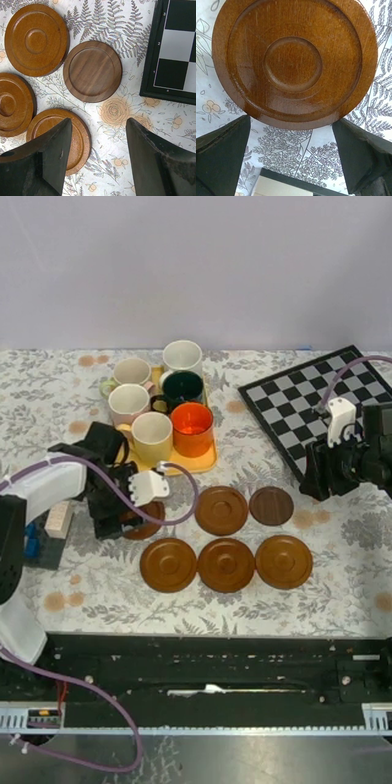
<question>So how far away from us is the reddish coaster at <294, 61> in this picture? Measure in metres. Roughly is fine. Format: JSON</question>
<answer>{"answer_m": 0.12}</answer>
